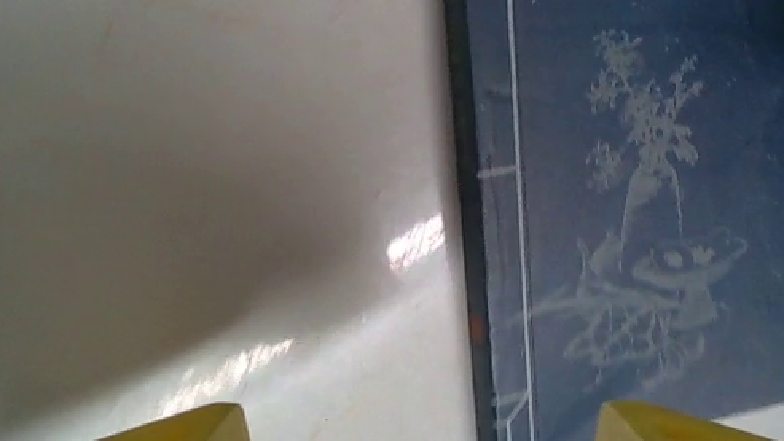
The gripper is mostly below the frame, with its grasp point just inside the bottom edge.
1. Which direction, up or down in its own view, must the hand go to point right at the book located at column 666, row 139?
Up
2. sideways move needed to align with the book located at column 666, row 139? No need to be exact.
5 centimeters to the right
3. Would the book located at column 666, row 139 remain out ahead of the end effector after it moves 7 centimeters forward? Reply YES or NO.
NO
